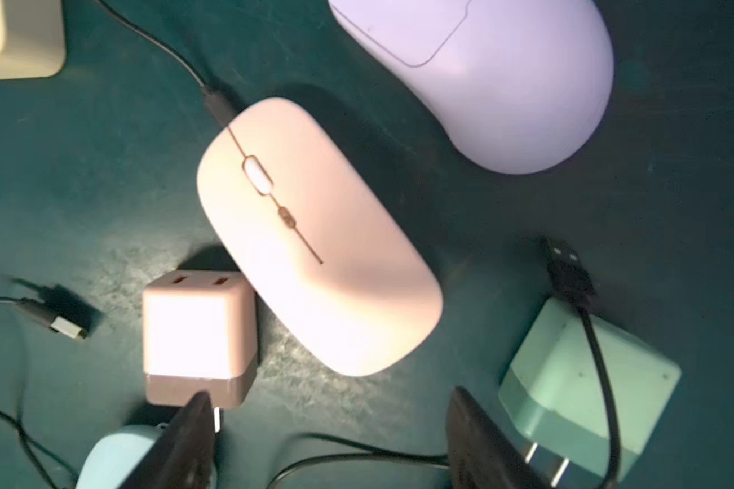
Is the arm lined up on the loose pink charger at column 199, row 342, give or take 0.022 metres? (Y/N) N
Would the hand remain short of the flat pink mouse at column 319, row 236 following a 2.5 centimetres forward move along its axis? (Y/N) Y
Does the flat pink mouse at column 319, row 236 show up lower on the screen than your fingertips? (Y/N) N.
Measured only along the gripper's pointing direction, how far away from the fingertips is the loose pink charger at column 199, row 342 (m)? The loose pink charger at column 199, row 342 is 0.045 metres ahead.
